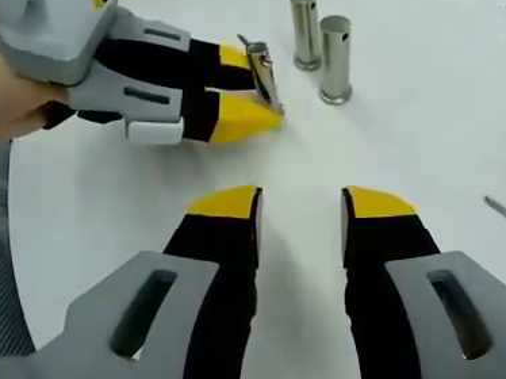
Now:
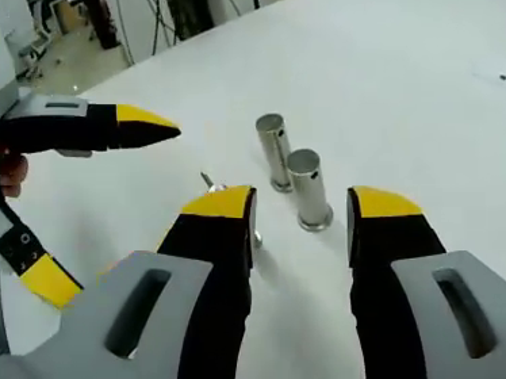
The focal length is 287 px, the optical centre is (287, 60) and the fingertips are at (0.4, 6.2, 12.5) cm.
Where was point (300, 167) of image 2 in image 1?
[332, 27]
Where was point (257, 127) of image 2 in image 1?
[291, 0]
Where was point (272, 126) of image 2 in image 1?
out of view
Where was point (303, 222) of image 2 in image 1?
[325, 95]
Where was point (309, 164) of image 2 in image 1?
[340, 26]
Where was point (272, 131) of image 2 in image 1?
[305, 3]
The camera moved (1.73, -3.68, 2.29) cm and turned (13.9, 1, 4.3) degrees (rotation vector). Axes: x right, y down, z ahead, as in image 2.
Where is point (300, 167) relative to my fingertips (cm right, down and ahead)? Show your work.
Match in image 1: (332, 27)
Lens distortion: too large to triangulate
Depth by eye ≈ 14.7 cm
Right of the camera ≈ 0.7 cm
Down from the camera ≈ 5.7 cm
Offset = (right, down, depth) − fingertips = (0.7, 5.7, 14.7) − (0.4, 6.2, 12.5) = (0.3, -0.5, 2.2) cm
Between the fingers? no
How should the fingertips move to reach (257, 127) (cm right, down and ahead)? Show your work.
Match in image 1: (291, 0)
Lens distortion: small
With the camera's turn undone = (291, 0) rotated by (-13.9, -1, -4.3) degrees = (284, 70)
Disparity in y = 70 − 127 = -57 px
Pixels from centre = 70 − 60 = 10 px
Depth = (focal length × move down − pixels from centre × move ahead) / disparity = (287 × (-3.68) − 10 × 2.29) / (-57) = (-1056.16 − 22.9) / (-57) = -1079.06 / (-57) = 18.9 cm
Right of the camera = (x − centre x) × depth / focal length = (257 − 287) × 18.9 / 287 = -2.0 cm
Down from the camera = (y − centre y) × depth / focal length = (127 − 60) × 18.9 / 287 = 4.4 cm
Offset = (right, down, depth) − fingertips = (-2.0, 4.4, 18.9) − (0.4, 6.2, 12.5) = (-2.4, -1.8, 6.4) cm
Between the fingers? no
